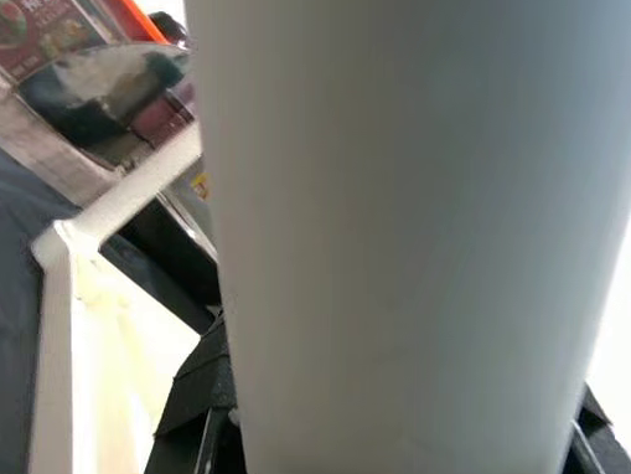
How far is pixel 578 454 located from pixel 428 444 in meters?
0.024

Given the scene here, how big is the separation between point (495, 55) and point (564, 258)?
0.067 ft

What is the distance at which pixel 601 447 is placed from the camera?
0.217 ft

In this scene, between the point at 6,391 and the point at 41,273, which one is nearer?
the point at 6,391

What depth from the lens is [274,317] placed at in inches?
2.15

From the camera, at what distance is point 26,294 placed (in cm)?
42.8

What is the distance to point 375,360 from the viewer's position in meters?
0.052

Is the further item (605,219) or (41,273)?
(41,273)

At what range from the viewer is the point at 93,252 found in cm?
53.0

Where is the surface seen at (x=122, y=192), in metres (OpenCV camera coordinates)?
(-0.218, -0.050, 0.574)

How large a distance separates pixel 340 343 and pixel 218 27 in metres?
0.032

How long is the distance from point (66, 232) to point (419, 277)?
1.810 ft

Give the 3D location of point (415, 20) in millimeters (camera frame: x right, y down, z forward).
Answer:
(8, -17, 39)

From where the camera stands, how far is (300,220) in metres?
0.048

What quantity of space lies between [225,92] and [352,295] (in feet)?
0.074

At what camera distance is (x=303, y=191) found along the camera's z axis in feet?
0.153

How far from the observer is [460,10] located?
39mm

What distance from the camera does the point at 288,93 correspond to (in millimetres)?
44

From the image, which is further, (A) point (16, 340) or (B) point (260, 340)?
(A) point (16, 340)

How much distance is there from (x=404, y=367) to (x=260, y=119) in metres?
0.028

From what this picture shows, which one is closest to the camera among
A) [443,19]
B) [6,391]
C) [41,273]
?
[443,19]

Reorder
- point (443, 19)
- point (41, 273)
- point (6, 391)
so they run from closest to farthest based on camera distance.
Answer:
point (443, 19) → point (6, 391) → point (41, 273)

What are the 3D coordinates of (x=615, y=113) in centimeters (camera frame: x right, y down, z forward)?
(2.5, -1.0, 4.2)
